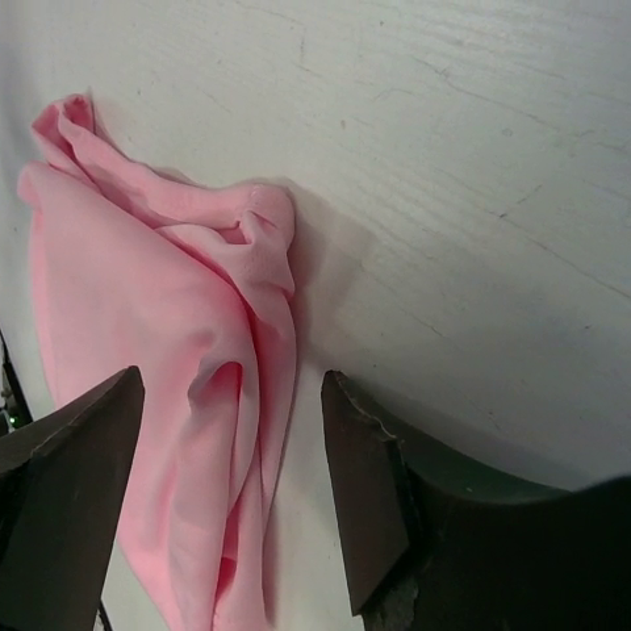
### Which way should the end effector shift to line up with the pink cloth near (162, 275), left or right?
left

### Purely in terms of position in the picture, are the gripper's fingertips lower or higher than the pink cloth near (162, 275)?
lower

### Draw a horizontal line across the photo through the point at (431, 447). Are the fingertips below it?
nope

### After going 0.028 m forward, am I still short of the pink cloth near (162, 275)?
yep

